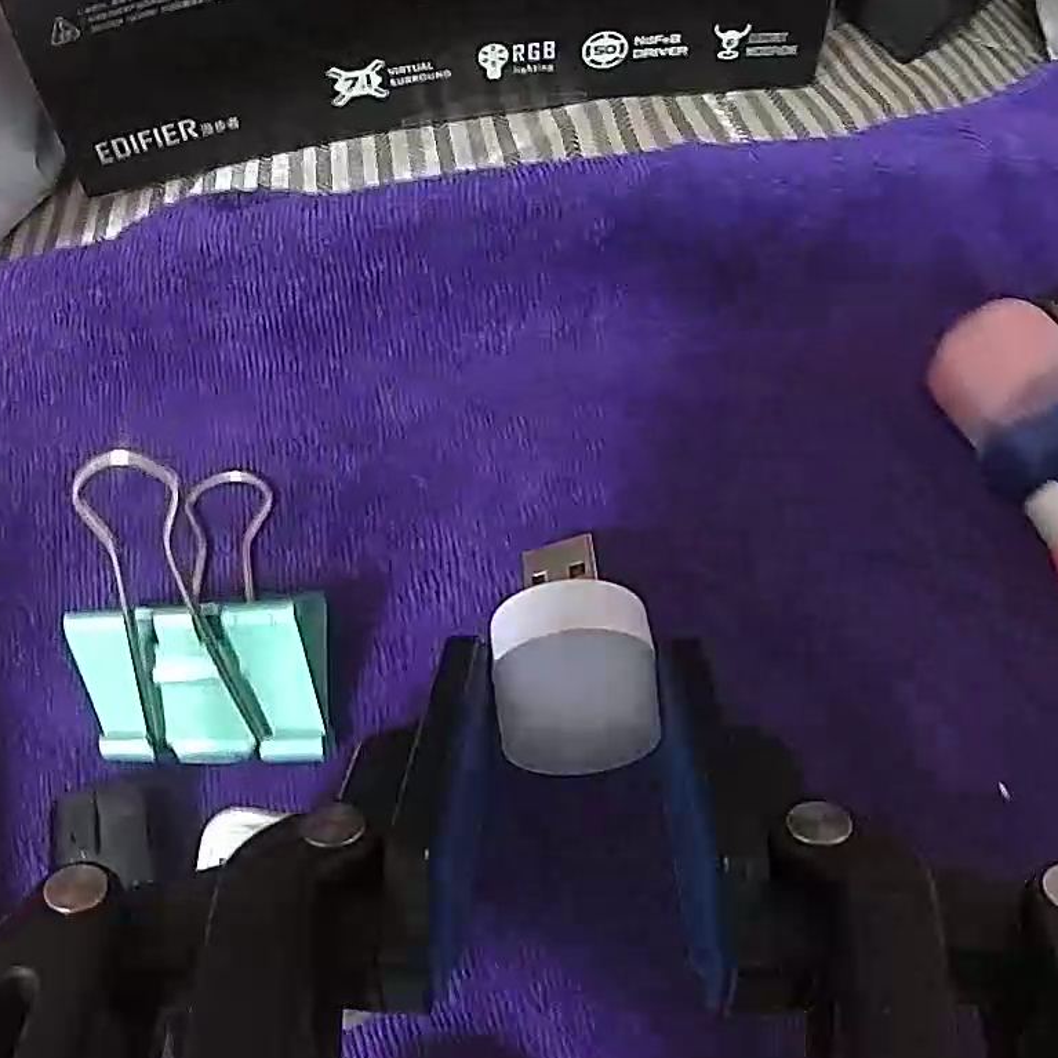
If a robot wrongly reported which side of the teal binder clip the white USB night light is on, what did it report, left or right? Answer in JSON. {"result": "left"}
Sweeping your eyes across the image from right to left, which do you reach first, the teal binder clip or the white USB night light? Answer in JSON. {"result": "the white USB night light"}
